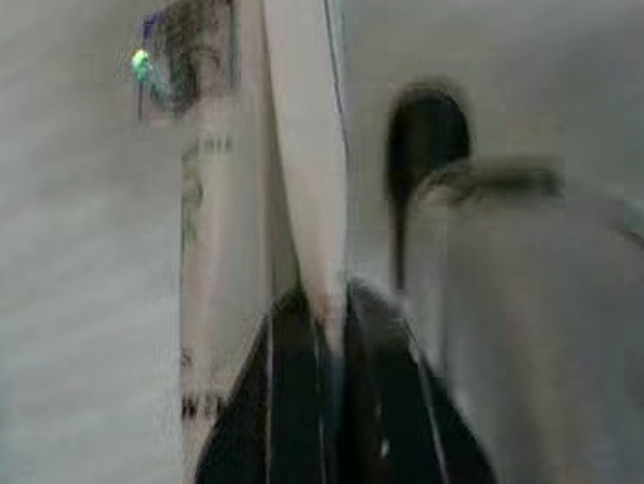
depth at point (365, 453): 3.2 inches
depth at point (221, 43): 5.0 inches
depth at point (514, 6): 23.6 inches
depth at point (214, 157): 4.9 inches
